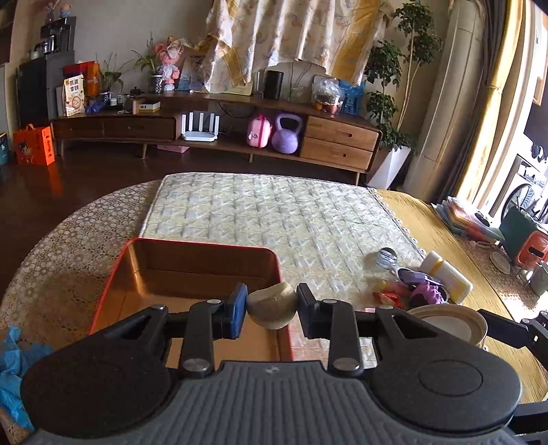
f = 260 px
Guess how far pixel <316, 141> is from the lens. I need it in cm. About 158.5 cm
How much distance separates the camera from pixel <470, 228> (cm)? About 55.3 cm
pixel <148, 255> or pixel <238, 96> nearer to camera Pixel <148, 255>
Q: distance between pixel <191, 341> and pixel <148, 255> (cm)? About 26.1 cm
For this image, determine the depth of pixel <264, 212>. I need it in cm. About 48.0 cm
Depth reading at pixel <421, 302> (cm)? About 31.0 cm
Say the depth of pixel <191, 341>. I need it in cm. About 6.8 cm
